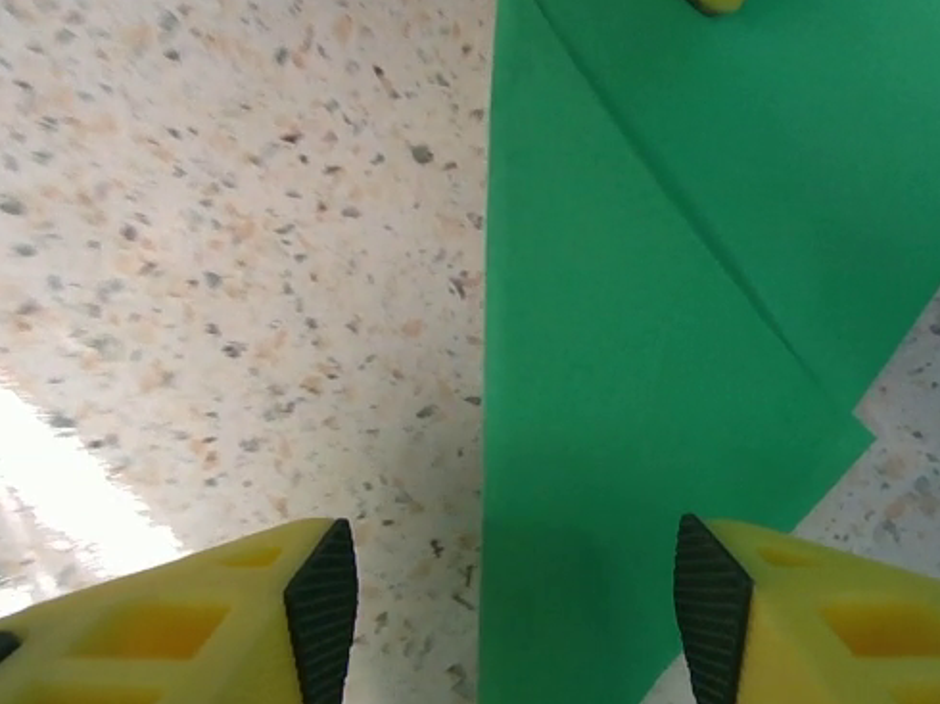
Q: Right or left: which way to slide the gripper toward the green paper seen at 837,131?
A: right
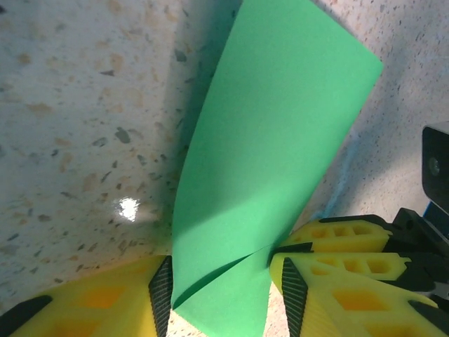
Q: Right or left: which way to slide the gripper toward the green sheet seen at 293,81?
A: right
